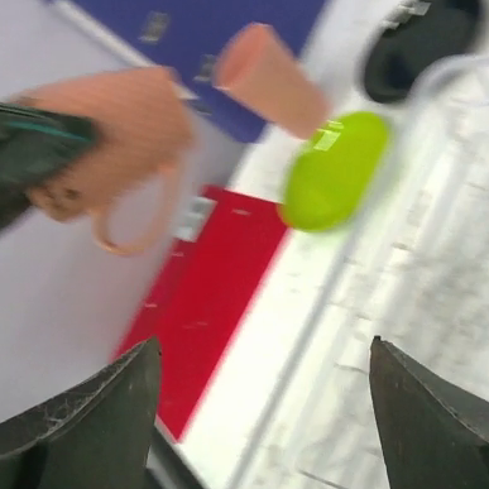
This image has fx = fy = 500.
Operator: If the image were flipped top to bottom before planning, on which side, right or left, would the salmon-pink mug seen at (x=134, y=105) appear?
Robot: left
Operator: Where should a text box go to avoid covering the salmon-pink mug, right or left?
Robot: right
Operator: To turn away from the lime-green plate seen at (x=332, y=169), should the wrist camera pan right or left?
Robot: left
